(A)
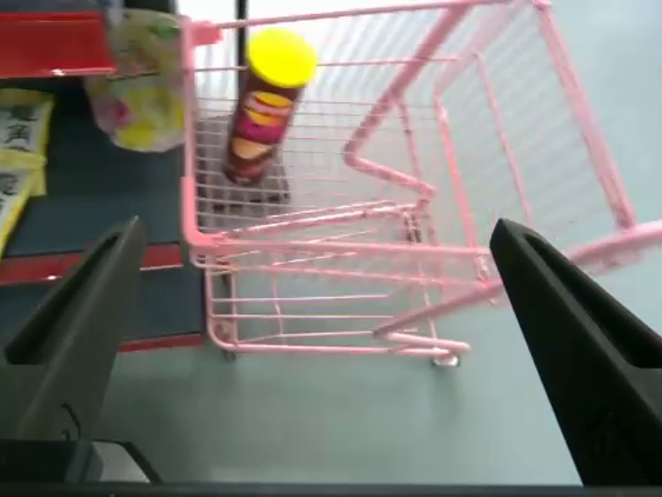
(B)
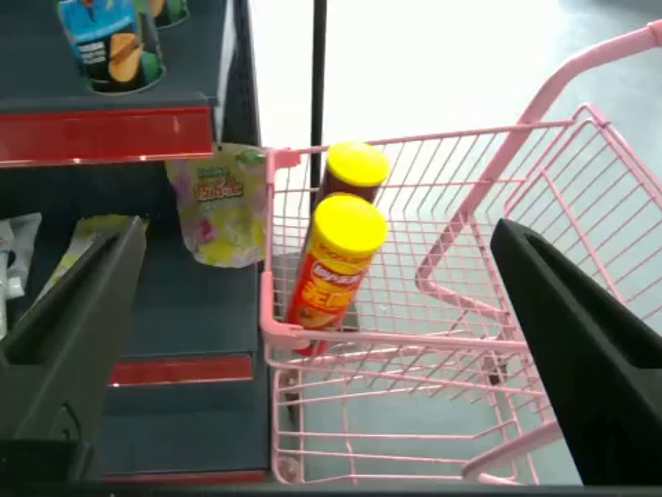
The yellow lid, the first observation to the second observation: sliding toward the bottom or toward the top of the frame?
toward the bottom

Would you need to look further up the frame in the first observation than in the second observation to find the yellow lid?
yes

